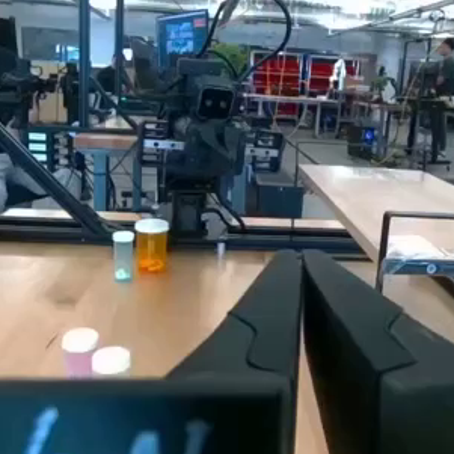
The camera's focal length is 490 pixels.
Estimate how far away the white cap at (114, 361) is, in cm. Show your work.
Physical span ~ 2.7 cm
Opposite edges: (92, 361), (130, 361)
Apparent span = 130 - 92 = 38 px
Distance = focal length * physical span / apparent span = 490 * 2.7 / 38 = 34.8 cm
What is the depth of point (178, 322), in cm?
53.6
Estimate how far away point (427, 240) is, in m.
0.390
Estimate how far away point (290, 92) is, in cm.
447.4
